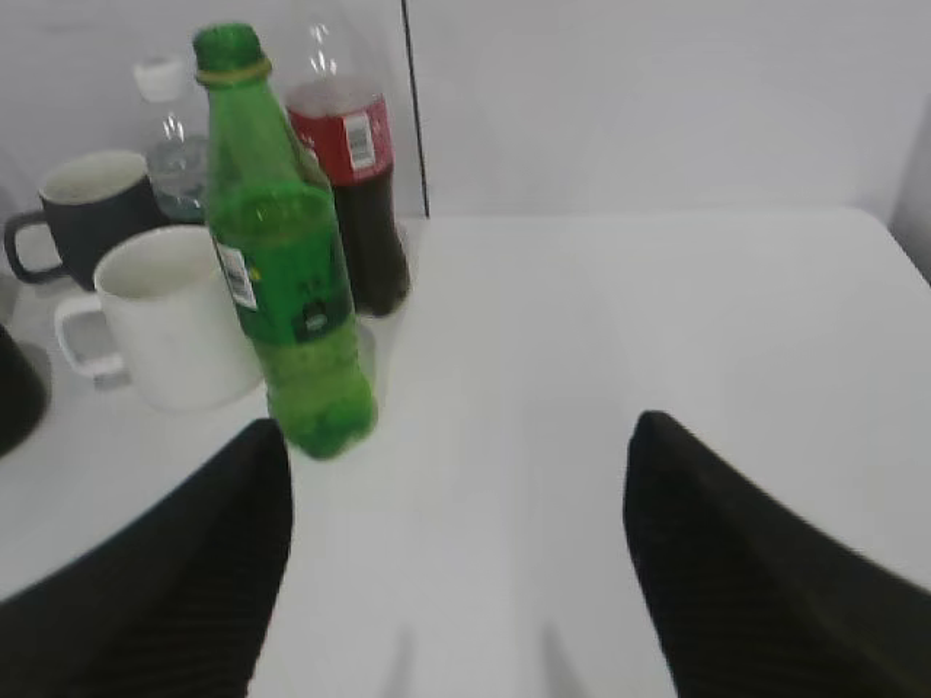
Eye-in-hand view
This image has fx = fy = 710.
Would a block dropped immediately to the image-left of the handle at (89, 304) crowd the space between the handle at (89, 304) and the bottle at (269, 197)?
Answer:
no
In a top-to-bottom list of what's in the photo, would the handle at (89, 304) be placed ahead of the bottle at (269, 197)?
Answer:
no
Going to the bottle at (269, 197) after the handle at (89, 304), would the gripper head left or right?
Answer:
right
